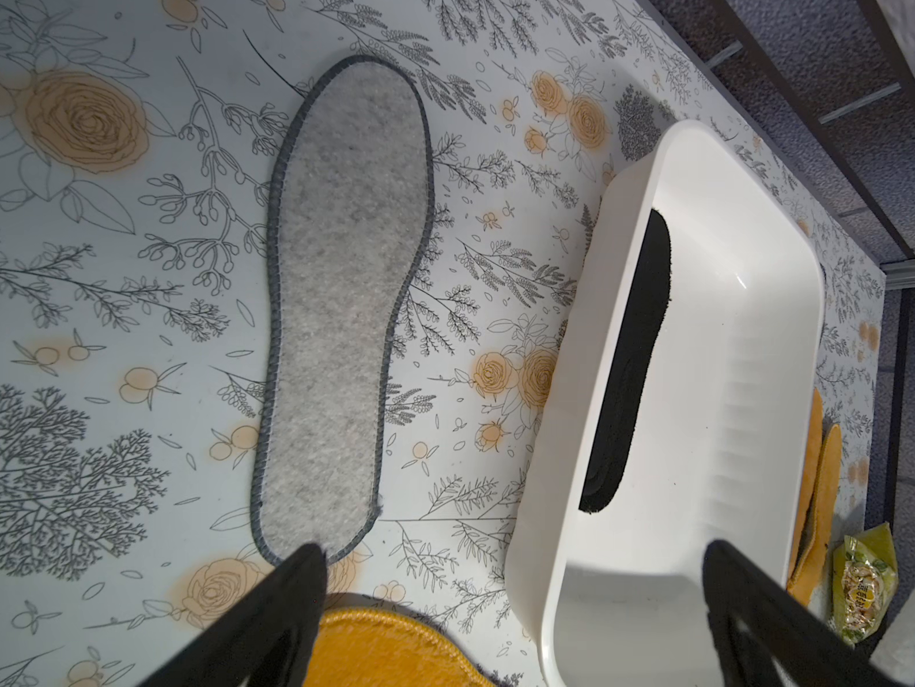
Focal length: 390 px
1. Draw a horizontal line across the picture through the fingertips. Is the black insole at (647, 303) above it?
yes
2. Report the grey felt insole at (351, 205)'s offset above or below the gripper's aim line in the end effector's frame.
up 52 mm
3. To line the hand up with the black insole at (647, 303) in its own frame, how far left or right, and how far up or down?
right 113 mm, down 31 mm
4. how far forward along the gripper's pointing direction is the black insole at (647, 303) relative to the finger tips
231 mm
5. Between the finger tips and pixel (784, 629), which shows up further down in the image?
pixel (784, 629)
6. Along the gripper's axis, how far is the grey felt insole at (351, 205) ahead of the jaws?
164 mm
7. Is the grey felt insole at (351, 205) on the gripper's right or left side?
left
